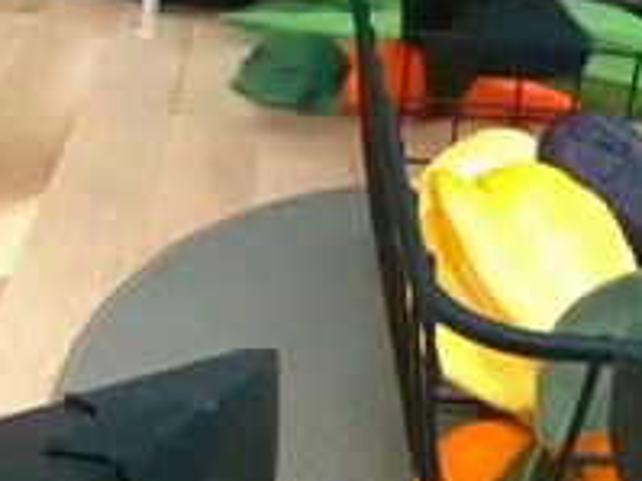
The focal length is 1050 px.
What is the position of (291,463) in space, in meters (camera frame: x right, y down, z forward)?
(-0.009, 0.071, 0.336)

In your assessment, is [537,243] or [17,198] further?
[17,198]

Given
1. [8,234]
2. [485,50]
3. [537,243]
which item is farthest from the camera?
[485,50]

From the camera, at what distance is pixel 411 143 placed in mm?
566

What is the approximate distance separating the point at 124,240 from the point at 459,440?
199 millimetres

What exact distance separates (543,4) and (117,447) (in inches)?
19.74

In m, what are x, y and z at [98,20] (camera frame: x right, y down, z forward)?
(-0.145, -0.144, 0.685)

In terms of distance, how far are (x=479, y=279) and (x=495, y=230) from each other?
16 millimetres

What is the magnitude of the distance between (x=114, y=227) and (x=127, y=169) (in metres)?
0.059

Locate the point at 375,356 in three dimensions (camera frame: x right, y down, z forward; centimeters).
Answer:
(2.1, 4.3, 39.4)

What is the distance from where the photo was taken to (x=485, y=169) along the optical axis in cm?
36.2

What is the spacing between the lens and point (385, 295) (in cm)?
42.7

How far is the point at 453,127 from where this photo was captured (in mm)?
555

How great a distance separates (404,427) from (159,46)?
375 mm

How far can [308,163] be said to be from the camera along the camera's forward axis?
1.756ft

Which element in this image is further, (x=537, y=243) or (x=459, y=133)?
(x=459, y=133)

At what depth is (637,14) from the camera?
2.446 ft

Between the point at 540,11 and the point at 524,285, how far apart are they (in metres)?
0.254

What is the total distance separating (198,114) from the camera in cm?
57.3

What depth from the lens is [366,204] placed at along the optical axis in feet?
1.642

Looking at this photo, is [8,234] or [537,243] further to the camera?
[8,234]

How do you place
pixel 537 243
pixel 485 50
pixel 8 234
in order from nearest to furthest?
pixel 537 243 → pixel 8 234 → pixel 485 50

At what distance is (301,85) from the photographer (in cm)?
61.4
